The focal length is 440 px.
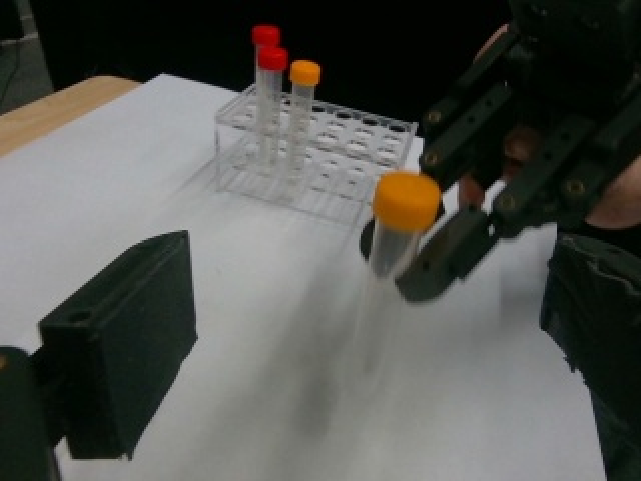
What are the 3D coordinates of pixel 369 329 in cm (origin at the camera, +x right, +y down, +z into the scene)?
(2.1, 3.8, 18.7)

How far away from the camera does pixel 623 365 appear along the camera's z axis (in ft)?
0.24

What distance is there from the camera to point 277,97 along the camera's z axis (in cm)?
33.4

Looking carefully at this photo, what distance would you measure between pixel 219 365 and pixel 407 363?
0.12 meters

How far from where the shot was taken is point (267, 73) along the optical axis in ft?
1.05

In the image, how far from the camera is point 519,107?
0.600 ft

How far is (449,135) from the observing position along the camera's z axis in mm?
181

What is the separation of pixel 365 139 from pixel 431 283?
0.718 ft

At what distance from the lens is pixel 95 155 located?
0.41 m

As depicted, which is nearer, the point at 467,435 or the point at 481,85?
the point at 481,85

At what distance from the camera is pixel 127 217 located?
0.35 meters

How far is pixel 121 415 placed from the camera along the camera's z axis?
0.247 ft

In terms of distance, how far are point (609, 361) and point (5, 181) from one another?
0.43 m

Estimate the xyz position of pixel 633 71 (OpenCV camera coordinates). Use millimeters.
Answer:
(113, -61, 154)

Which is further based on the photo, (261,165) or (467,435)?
(261,165)

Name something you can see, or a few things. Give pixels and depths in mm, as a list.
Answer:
- tray (325, 167): 365 mm

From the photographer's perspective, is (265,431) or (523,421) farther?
(523,421)

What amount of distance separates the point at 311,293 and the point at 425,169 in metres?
0.15
